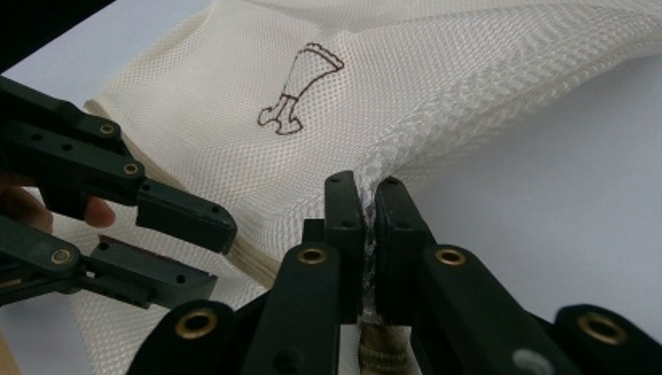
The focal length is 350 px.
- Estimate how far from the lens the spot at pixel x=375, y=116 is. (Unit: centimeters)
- Close to 22.5 centimeters.
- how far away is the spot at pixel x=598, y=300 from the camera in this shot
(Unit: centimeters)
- Maybe 15.0 centimeters.
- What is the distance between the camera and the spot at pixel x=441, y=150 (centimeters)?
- That's 13.9 centimeters.
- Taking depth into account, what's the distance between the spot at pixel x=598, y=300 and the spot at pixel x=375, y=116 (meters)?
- Just about 0.148 meters.
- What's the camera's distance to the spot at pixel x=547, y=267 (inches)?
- 6.4 inches or so.
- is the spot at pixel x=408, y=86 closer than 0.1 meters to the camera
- No.
